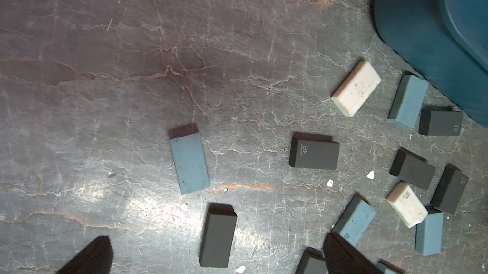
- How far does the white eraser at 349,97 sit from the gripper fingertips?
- 17.5 centimetres
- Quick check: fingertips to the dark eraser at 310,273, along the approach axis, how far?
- 6.2 centimetres
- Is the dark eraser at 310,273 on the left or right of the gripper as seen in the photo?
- right
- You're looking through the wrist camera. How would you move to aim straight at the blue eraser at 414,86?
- right 19.4 centimetres, up 2.1 centimetres
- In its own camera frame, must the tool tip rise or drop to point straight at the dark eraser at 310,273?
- down
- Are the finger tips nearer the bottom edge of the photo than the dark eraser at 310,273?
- no
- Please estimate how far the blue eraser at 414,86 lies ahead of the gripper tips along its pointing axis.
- 14.3 centimetres
